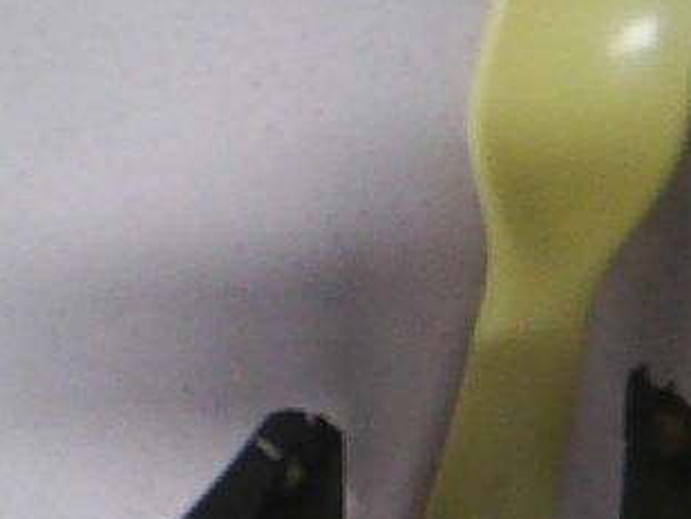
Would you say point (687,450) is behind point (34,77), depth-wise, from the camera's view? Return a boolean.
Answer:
false
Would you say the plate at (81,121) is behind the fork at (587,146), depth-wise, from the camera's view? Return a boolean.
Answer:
true
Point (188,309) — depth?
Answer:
14.5 cm
